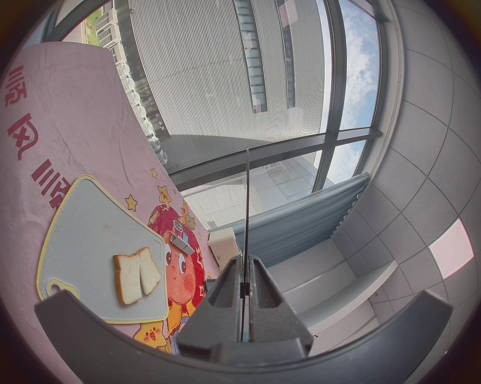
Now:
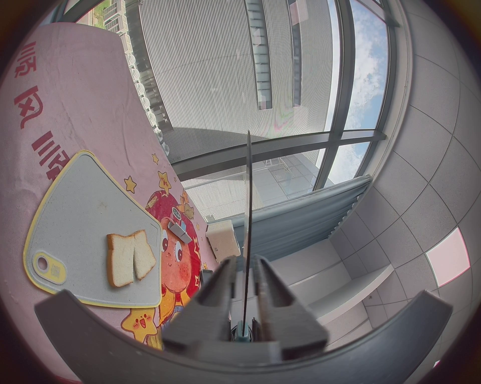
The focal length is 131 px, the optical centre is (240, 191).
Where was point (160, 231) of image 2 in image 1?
[163, 246]
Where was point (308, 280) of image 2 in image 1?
[313, 281]
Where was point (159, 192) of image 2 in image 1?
[159, 207]
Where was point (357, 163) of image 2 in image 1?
[355, 160]
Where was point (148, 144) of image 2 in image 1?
[146, 160]
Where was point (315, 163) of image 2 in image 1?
[313, 163]
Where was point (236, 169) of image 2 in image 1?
[235, 175]
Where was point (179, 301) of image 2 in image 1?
[186, 312]
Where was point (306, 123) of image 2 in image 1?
[302, 125]
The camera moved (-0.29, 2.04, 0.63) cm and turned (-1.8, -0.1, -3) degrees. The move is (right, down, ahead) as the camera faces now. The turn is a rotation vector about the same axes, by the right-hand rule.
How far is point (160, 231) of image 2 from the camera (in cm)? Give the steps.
Same point in image 1: (163, 246)
Lens distortion: too large to triangulate
Depth by eye: about 29.7 cm
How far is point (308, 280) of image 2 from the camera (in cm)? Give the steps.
Same point in image 1: (313, 281)
Lens distortion: too large to triangulate
Depth by eye: about 229.4 cm
